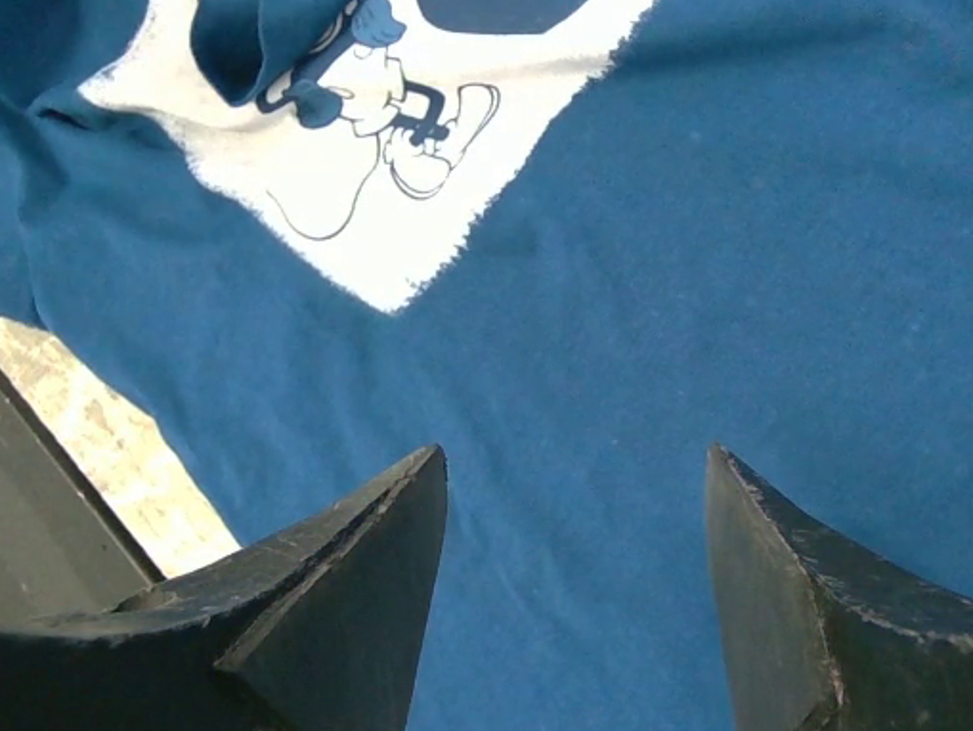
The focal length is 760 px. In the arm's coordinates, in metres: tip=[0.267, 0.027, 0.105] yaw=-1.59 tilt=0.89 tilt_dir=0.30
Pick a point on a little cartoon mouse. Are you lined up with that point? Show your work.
Little cartoon mouse: pixel (383, 100)
Where the gripper would land if lowered vertically: (691, 418)
Gap right in the picture ≈ -0.110 m
Gap up in the picture ≈ 0.109 m
Picture right, in the arm's axes = (cos(yaw), sin(yaw)) = (cos(-1.59), sin(-1.59)) = (-0.019, -1.000)
Picture up, in the arm's axes = (-sin(yaw), cos(yaw)) = (1.000, -0.019)
Move = gap right × picture right + gap up × picture up = -0.110 × (-0.019, -1.000) + 0.109 × (1.000, -0.019) = (0.111, 0.108) m
Target = tip + move = (0.267, 0.027) + (0.111, 0.108) = (0.378, 0.135) m
Length of the move = √(0.111² + 0.108²) = 0.155 m
Lined up (within 0.02 m)? 0.155 ≥ 0.02, so no
